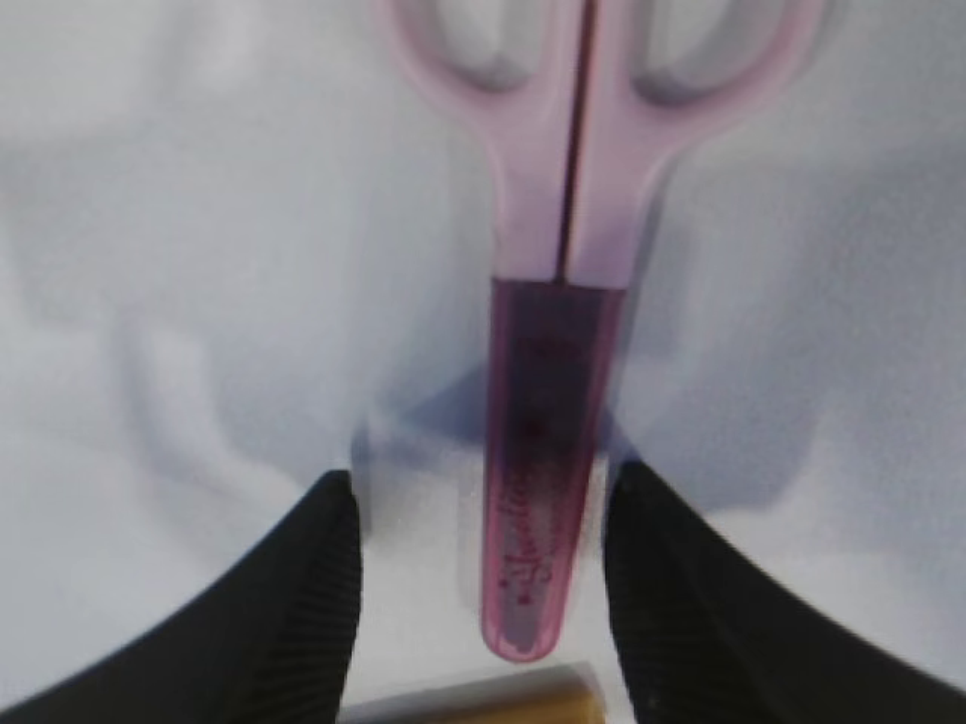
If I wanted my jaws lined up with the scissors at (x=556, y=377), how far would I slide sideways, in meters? 0.011 right
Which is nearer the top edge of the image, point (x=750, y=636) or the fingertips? the fingertips
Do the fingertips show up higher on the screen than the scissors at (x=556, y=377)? no
